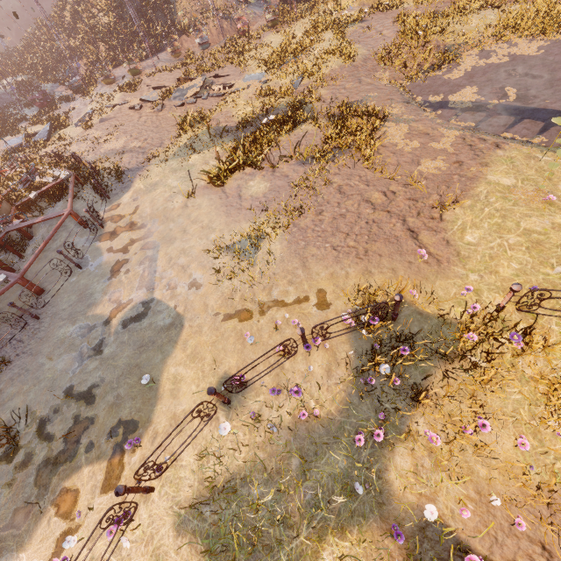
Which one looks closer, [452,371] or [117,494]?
[117,494]

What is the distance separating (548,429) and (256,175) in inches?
396

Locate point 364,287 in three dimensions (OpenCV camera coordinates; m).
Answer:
(1.88, 0.15, 6.30)

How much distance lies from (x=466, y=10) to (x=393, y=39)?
4572 millimetres

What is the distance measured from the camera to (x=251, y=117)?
13.0m

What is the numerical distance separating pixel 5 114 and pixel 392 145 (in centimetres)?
3450

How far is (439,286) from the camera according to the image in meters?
6.31

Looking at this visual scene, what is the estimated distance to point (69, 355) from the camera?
7.62 meters

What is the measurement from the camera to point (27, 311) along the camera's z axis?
8391 millimetres

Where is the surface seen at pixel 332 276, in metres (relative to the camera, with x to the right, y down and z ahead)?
(1.33, -0.10, 7.14)

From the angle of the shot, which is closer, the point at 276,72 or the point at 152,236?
the point at 152,236

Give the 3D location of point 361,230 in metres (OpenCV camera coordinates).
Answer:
(2.25, -1.37, 7.79)

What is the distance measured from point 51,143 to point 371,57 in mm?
19934

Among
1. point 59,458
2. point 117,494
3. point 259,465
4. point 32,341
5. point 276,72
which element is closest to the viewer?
point 117,494

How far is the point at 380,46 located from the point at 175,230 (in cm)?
1527

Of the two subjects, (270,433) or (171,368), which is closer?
(270,433)

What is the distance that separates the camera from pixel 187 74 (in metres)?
19.9

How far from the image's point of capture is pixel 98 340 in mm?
7695

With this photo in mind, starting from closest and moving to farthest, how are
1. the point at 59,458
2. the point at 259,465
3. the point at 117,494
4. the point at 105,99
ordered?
1. the point at 117,494
2. the point at 259,465
3. the point at 59,458
4. the point at 105,99

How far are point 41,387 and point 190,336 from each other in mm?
4082

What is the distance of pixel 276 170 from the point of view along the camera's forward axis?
10.3m

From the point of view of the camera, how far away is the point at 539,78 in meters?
10.9

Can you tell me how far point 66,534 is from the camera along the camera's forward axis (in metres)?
5.20
